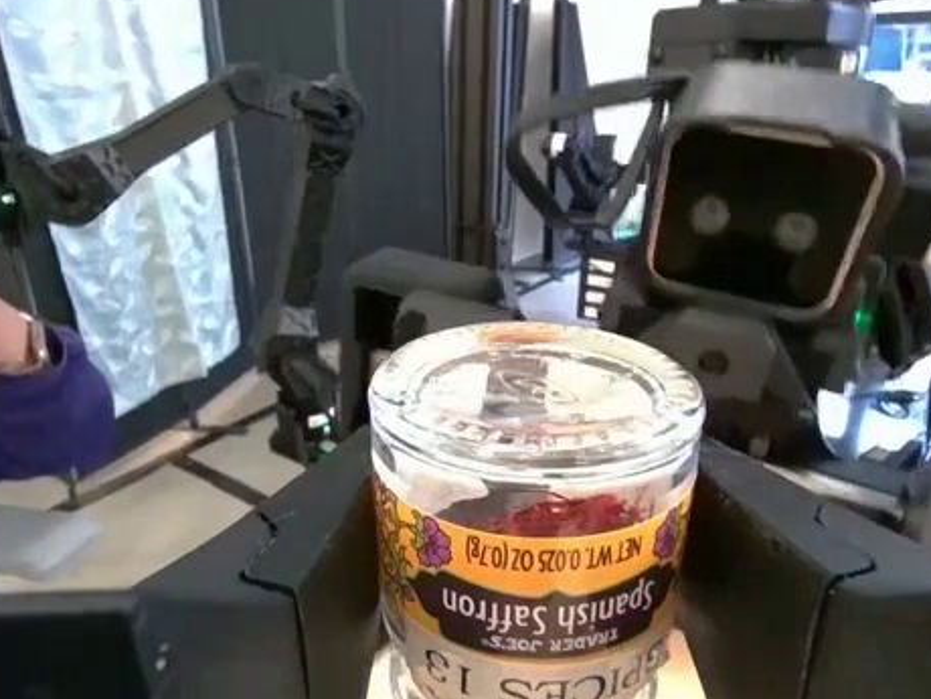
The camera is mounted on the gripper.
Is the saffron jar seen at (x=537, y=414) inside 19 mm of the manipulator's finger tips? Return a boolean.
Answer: false
